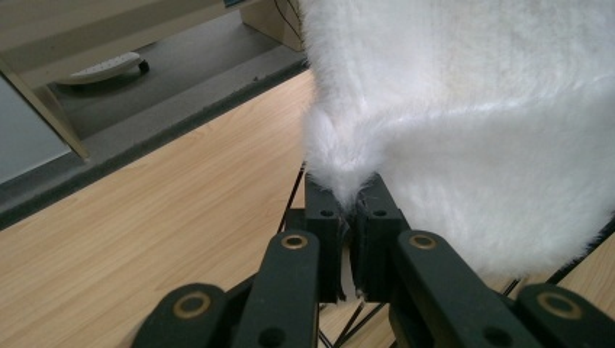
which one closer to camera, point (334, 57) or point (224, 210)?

point (334, 57)

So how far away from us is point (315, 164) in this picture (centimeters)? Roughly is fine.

10 cm

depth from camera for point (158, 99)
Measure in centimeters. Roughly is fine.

149 cm

